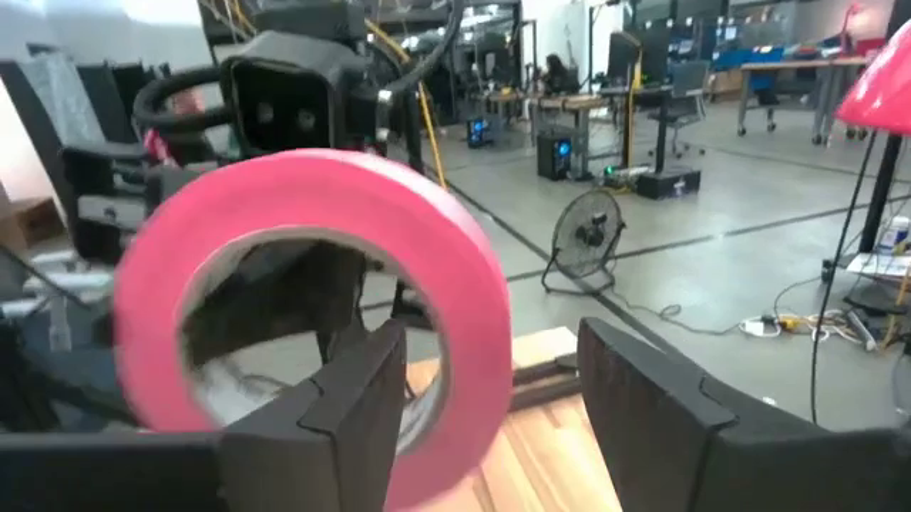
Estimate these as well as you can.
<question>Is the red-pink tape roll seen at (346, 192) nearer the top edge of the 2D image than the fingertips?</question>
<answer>yes</answer>
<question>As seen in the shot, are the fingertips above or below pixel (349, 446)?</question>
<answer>above</answer>
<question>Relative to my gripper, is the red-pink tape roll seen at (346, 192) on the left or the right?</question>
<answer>left</answer>
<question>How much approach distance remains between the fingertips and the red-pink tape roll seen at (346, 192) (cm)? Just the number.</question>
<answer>2.8</answer>
